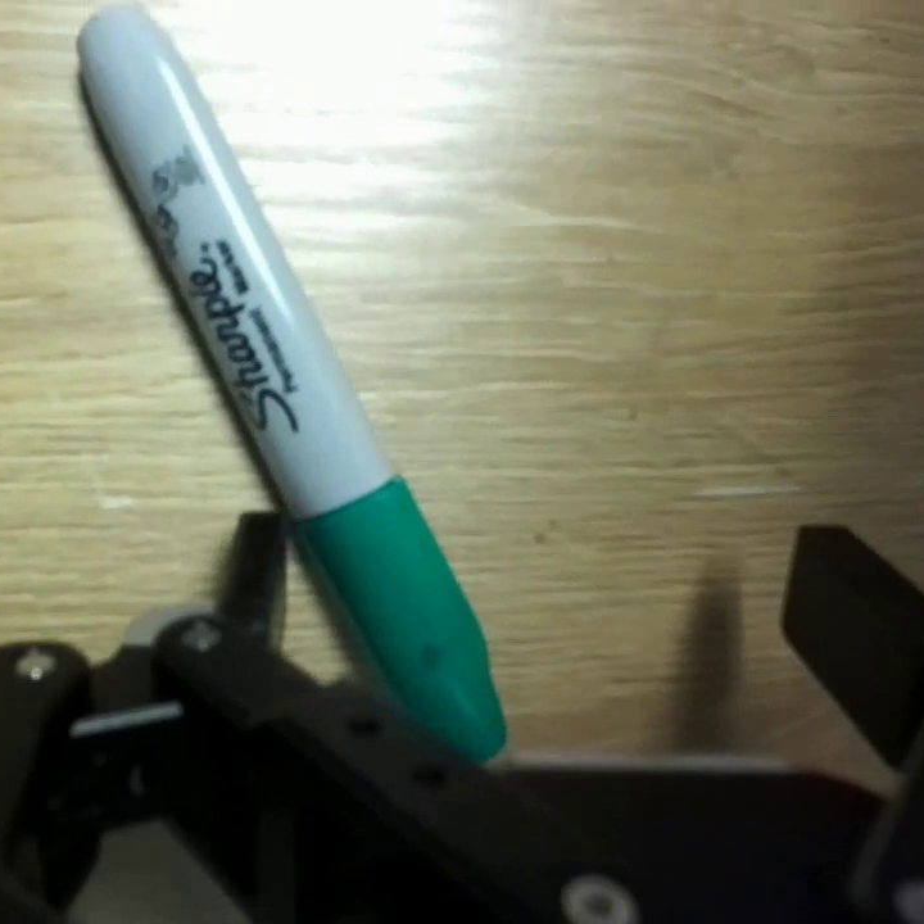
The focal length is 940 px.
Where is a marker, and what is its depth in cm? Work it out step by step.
Position in the image: (383, 573)
Edges: (239, 413), (337, 361)
Size in the image = sqrt((337 - 239)**2 + (413 - 361)**2) = 111 px
Real size ~ 1.9 cm
Distance = focal length * real size / size in the image = 940 * 1.9 / 111 = 16.1 cm
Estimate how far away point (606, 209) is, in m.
0.178
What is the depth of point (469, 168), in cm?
17.4
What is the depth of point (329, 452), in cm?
15.3
